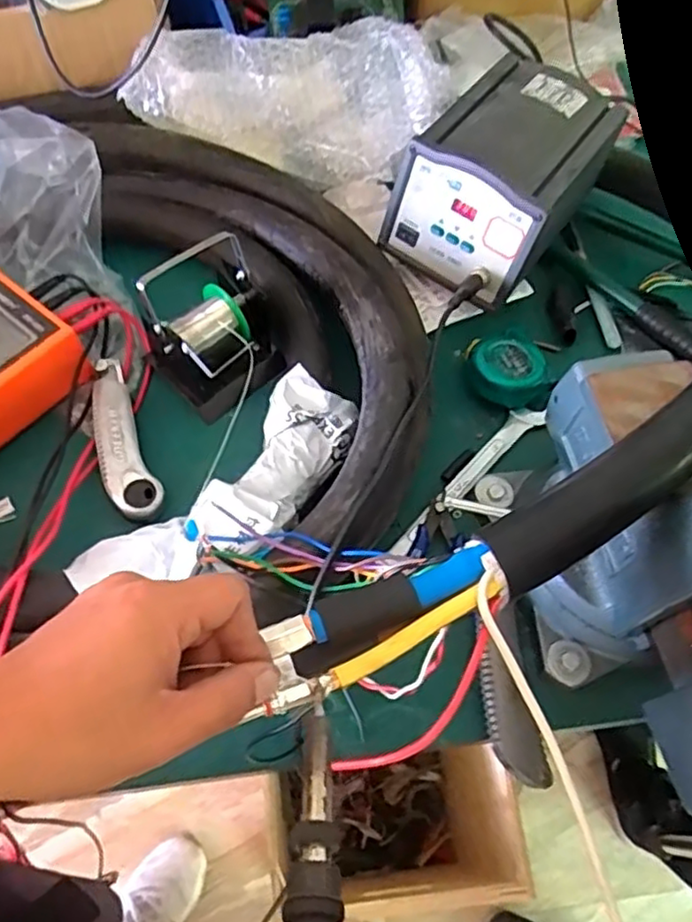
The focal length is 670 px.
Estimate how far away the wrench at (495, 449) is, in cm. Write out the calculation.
Edge pixels: (445, 499), (542, 410)
Physical span parallel to the image plane ≈ 10.8 cm
Span in pixels = sqrt((542 - 445)^2 + (499 - 410)^2) = 132 px
Depth = focal length * physical span / span in pixels = 670 * 10.8 / 132 = 54.8 cm
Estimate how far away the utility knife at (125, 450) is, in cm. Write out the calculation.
Edge pixels: (96, 364), (150, 519)
Physical span parallel to the image plane ≈ 12.8 cm
Span in pixels = sqrt((150 - 96)^2 + (519 - 364)^2) = 164 px
Depth = focal length * physical span / span in pixels = 670 * 12.8 / 164 = 52.3 cm
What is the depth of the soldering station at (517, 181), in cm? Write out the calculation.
Edge pixels: (560, 69), (430, 279)
Physical span parallel to the image plane ≈ 22.4 cm
Span in pixels = sqrt((560 - 430)^2 + (279 - 69)^2) = 247 px
Depth = focal length * physical span / span in pixels = 670 * 22.4 / 247 = 60.8 cm
